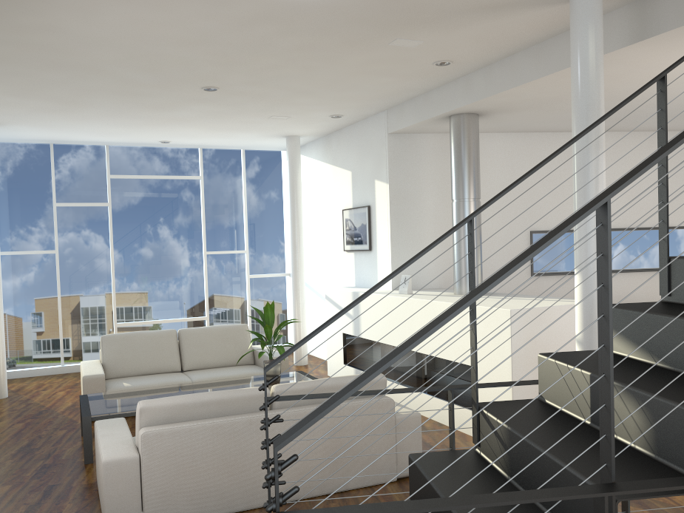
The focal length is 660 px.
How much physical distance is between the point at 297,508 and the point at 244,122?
12.7 feet

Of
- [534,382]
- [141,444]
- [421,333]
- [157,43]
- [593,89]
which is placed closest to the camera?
[421,333]

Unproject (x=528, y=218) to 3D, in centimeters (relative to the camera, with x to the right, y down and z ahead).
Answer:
(167, -34, 588)

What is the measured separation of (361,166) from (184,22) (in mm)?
2995

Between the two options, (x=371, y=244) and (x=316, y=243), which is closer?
(x=371, y=244)

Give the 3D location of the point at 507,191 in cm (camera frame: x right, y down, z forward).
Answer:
(58, -23, 230)

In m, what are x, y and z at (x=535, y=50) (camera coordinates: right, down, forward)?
(1.16, -1.23, 3.94)

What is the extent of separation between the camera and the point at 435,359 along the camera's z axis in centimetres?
455

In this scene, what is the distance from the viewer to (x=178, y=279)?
739 centimetres

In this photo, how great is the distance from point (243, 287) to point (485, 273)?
3075 millimetres

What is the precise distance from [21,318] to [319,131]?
361 cm

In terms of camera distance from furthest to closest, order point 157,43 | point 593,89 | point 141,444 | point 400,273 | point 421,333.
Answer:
point 400,273
point 157,43
point 593,89
point 141,444
point 421,333

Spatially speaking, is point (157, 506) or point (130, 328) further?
point (130, 328)

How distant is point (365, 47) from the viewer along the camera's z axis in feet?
12.8

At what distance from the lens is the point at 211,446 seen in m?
3.01

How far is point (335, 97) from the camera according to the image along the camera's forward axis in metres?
5.16

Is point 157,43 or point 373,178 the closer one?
point 157,43

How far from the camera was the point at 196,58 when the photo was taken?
399cm

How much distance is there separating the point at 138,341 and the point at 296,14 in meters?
3.29

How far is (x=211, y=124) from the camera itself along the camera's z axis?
20.0ft

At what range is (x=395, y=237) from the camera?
5712 mm

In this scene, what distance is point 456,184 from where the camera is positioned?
494 cm

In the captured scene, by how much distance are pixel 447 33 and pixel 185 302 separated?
477 cm
